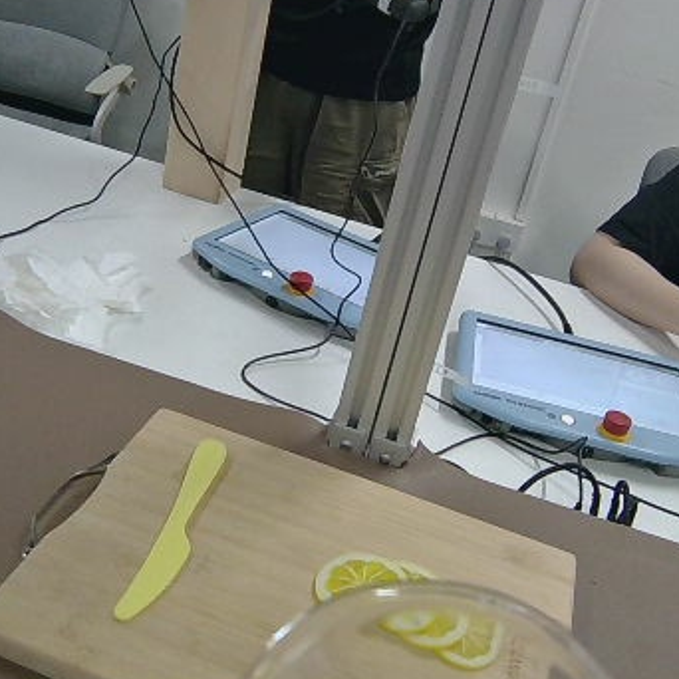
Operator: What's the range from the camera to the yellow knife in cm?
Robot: 57.3 cm
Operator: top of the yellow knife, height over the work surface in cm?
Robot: 2.7 cm
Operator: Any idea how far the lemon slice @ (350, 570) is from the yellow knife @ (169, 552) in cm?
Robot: 11.5 cm
